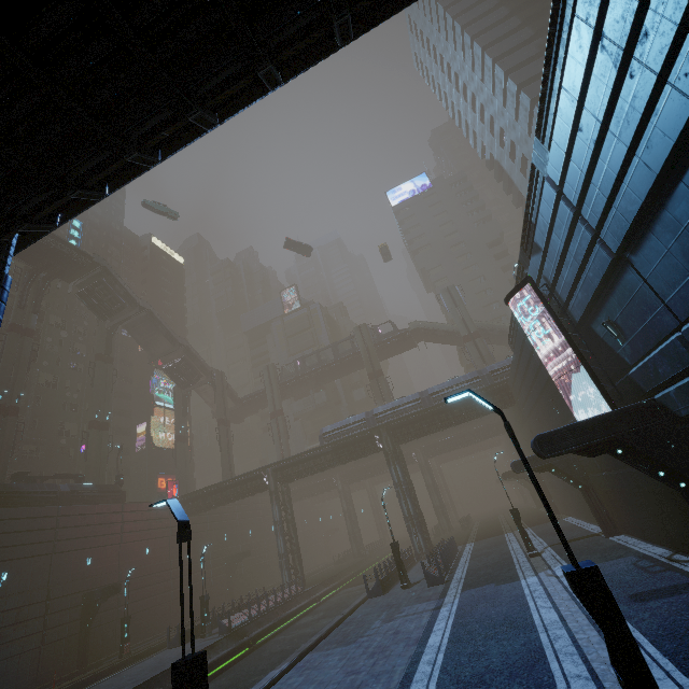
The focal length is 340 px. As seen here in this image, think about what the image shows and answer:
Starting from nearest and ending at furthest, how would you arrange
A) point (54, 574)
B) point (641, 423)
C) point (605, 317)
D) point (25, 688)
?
point (641, 423) < point (605, 317) < point (25, 688) < point (54, 574)

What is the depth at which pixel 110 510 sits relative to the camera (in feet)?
110

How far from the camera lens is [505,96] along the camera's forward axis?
4159 cm

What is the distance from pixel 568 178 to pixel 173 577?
47.0 metres

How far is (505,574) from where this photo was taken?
683 inches

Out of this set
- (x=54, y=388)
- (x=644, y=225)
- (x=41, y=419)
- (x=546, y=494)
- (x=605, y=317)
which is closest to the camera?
(x=644, y=225)

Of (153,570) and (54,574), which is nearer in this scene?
(54,574)

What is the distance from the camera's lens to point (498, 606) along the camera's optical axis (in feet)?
42.6

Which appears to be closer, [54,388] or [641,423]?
[641,423]

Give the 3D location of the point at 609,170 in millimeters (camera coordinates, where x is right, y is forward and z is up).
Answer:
(6223, 8078, 4077)

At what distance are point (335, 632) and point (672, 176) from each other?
20.2 m

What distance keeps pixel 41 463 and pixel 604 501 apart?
53639 mm

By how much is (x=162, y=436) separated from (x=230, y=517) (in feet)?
58.7

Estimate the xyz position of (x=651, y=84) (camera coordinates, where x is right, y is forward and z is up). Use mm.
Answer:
(5520, 6188, 4670)

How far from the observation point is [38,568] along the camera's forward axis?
26.9m

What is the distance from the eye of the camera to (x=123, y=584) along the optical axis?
105 ft

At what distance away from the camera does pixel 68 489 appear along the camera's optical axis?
31531 mm

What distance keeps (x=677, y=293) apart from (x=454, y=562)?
23665mm

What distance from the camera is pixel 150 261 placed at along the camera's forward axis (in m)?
70.1

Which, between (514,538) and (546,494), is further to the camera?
(546,494)

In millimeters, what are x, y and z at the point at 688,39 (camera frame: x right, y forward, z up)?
(5292, 5301, 4696)

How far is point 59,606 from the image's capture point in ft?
88.7

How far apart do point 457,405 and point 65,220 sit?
31.7 meters
